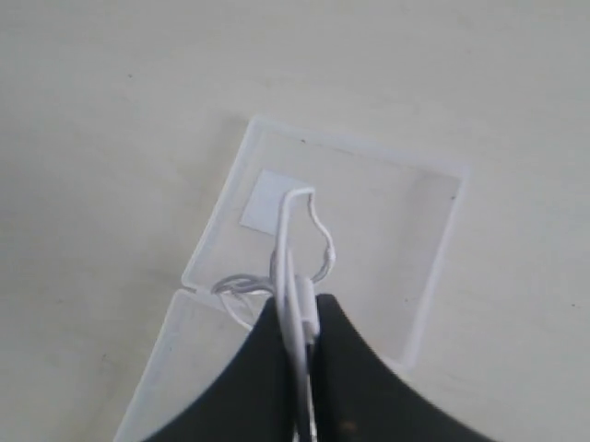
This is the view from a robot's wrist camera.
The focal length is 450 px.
Q: Where along the depth axis is the small white sticker at column 263, row 202, counting from the camera?
A) 232 mm B) 117 mm C) 461 mm D) 59 mm
A: A) 232 mm
Q: Give the depth of the surface at column 47, row 202 relative to the camera.
A) 260 mm B) 183 mm
A: A) 260 mm
Q: what is distance of the surface at column 266, row 244 to the camera
A) 625 mm B) 225 mm C) 375 mm D) 135 mm
A: B) 225 mm
Q: Can you tell how far the surface at column 137, row 128 is from the camera?
A) 101 mm B) 63 mm C) 263 mm D) 163 mm
A: C) 263 mm
Q: Has the surface at column 167, row 219 got more than 100 mm of space between it and the camera?
A) No B) Yes
A: B) Yes
Q: Distance of the surface at column 353, row 141 from camera < 500 mm?
A) Yes B) No
A: A) Yes
